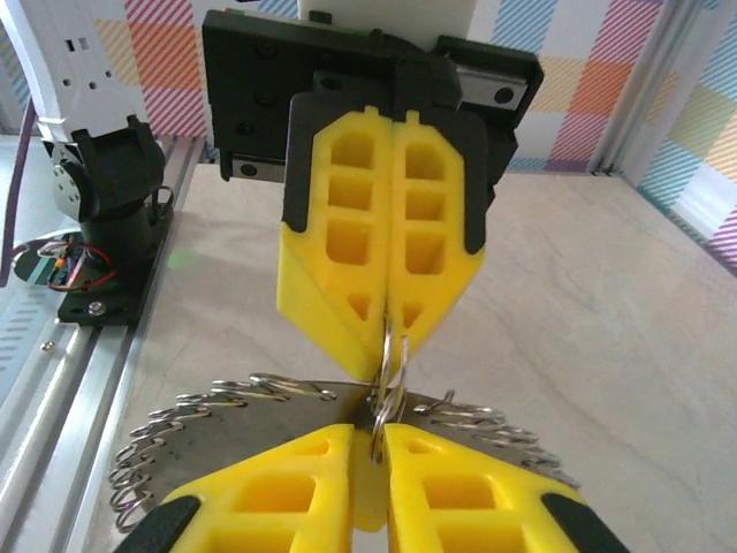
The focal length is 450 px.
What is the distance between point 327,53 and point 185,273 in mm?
399

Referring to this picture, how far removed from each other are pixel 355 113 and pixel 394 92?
14 mm

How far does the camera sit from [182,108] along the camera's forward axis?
27.29 inches

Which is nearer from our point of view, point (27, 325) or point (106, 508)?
point (106, 508)

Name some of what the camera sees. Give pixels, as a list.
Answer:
- small ring [399, 380]

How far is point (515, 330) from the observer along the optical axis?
0.46 meters

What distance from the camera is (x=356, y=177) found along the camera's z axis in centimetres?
10.9

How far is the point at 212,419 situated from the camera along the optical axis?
11.3cm

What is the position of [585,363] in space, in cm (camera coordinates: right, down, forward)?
(21.7, 8.3, 43.9)

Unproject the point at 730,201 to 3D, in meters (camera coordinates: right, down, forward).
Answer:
(0.517, -0.108, 0.630)

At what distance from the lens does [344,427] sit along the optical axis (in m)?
0.09

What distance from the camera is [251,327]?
42.9 cm

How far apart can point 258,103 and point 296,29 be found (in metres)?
0.02

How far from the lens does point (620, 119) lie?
79.8 centimetres

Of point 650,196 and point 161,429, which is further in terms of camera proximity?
point 650,196

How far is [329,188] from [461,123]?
0.132 feet

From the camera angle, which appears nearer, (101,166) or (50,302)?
(101,166)

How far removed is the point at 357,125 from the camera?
11.2 centimetres
